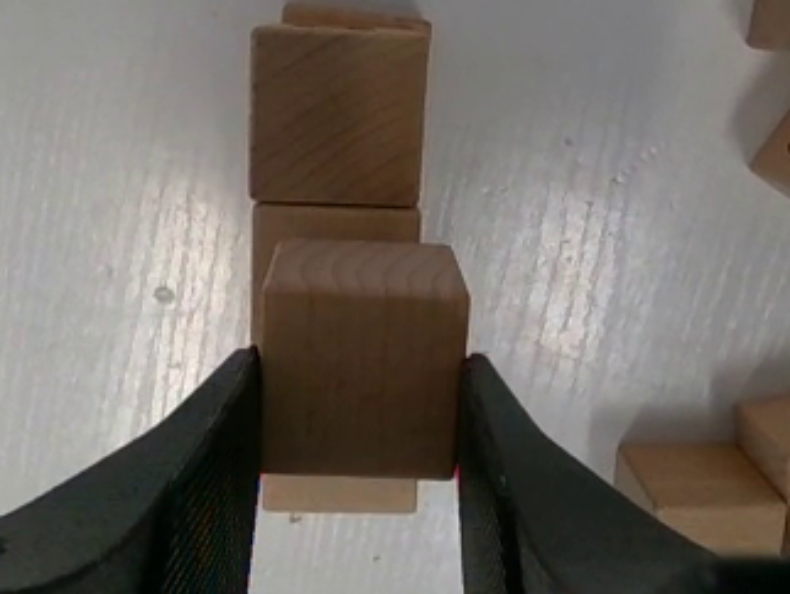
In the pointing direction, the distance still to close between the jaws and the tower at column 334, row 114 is 41 mm.
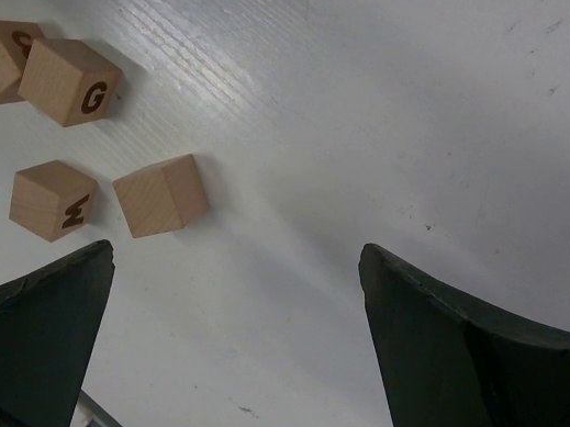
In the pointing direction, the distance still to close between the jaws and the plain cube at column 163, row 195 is 44 mm.
